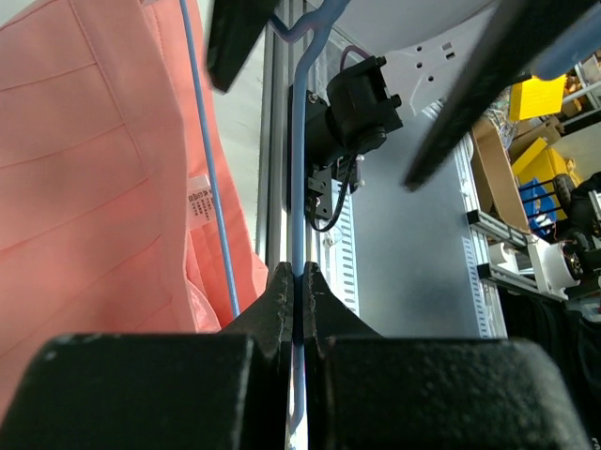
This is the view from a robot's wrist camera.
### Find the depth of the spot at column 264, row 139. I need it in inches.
I'd say 18.6 in.

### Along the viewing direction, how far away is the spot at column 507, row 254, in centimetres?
Around 86.5 cm.

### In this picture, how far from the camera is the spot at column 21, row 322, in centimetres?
Looks like 21.5 cm.

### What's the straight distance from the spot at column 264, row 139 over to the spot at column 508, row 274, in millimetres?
They're about 639 mm apart.

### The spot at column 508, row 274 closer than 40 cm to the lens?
no

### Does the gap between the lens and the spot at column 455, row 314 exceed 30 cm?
yes

